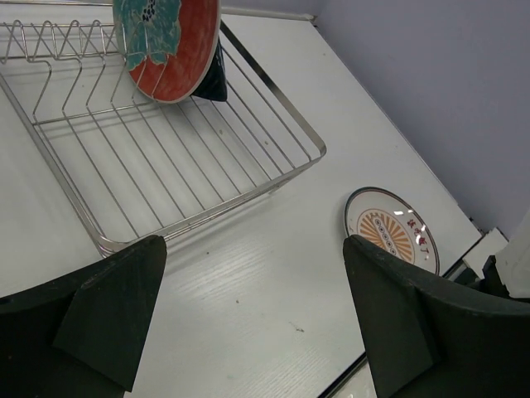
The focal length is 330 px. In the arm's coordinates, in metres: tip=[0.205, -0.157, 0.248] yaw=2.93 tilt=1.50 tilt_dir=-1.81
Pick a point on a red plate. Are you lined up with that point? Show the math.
Red plate: pixel (170, 58)
Where the gripper would land if lowered straight down: (165, 341)
Gap right in the image ~ -0.065 m
Gap up in the image ~ 0.323 m
Image right, in the arm's axes = (cos(yaw), sin(yaw)) = (cos(2.93), sin(2.93)) = (-0.978, 0.210)
Image up, in the arm's axes = (-sin(yaw), cos(yaw)) = (-0.210, -0.978)
Move = gap right * image right + gap up * image up = -0.065 * (-0.978, 0.210) + 0.323 * (-0.210, -0.978) = (-0.004, -0.330) m
Goal = tip + move = (0.205, -0.157) + (-0.004, -0.330) = (0.201, -0.487) m
Length of the move = sqrt((-0.004)**2 + (-0.330)**2) = 0.330 m
Lined up (within 0.02 m)? 0.330 >= 0.02, so no
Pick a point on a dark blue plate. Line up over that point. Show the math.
Dark blue plate: pixel (214, 79)
Where the gripper would land if lowered straight down: (165, 341)
Gap right in the image ~ -0.004 m
Gap up in the image ~ 0.319 m
Image right, in the arm's axes = (cos(yaw), sin(yaw)) = (cos(2.93), sin(2.93)) = (-0.978, 0.210)
Image up, in the arm's axes = (-sin(yaw), cos(yaw)) = (-0.210, -0.978)
Move = gap right * image right + gap up * image up = -0.004 * (-0.978, 0.210) + 0.319 * (-0.210, -0.978) = (-0.063, -0.313) m
Goal = tip + move = (0.205, -0.157) + (-0.063, -0.313) = (0.142, -0.470) m
Length of the move = sqrt((-0.063)**2 + (-0.313)**2) = 0.319 m
Lined up before moving (within 0.02 m)? 0.319 >= 0.02, so no
